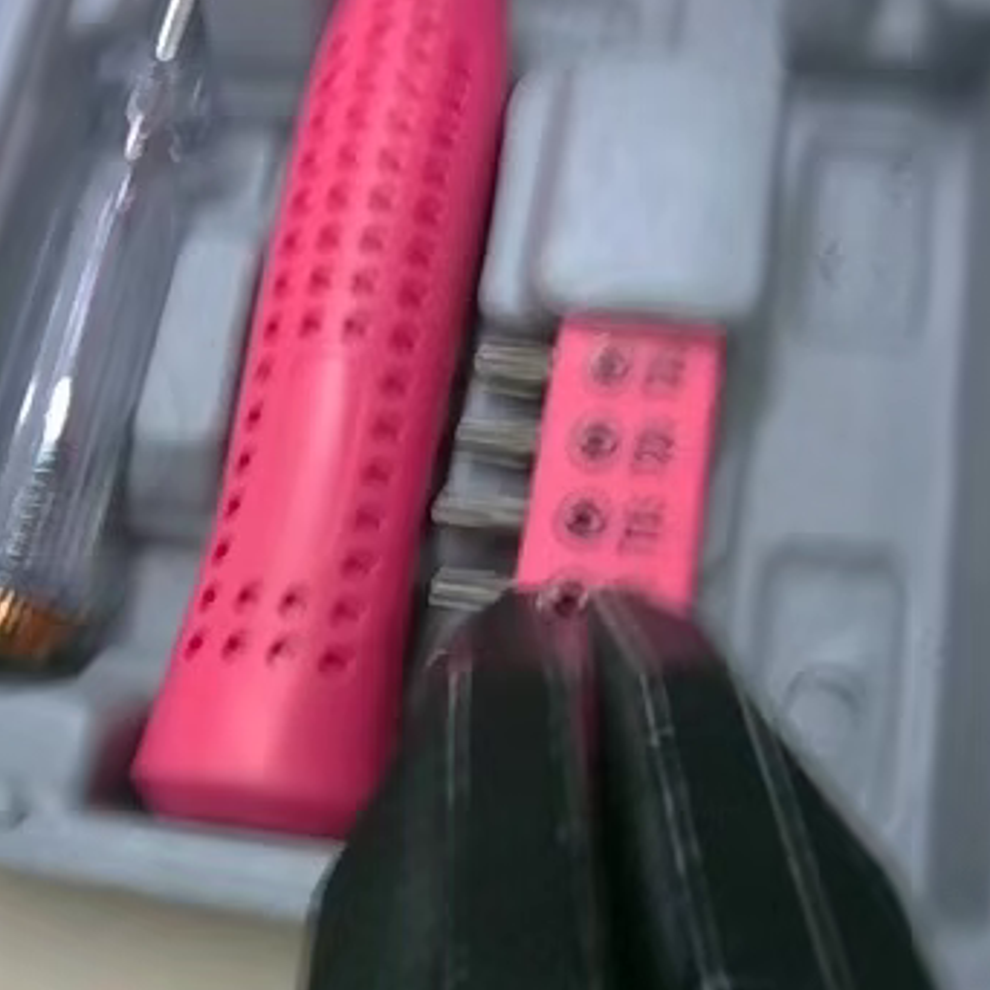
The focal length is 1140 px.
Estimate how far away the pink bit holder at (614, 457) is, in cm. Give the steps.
Real size ≈ 1.6 cm
Edges: (535, 447), (707, 470)
Size in the image = √((707 - 535)² + (470 - 447)²) = 174 px
Distance = focal length · real size / size in the image = 1140 · 1.6 / 174 = 10.5 cm
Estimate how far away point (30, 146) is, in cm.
11.9
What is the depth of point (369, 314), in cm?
10.8
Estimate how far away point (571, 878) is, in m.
0.06
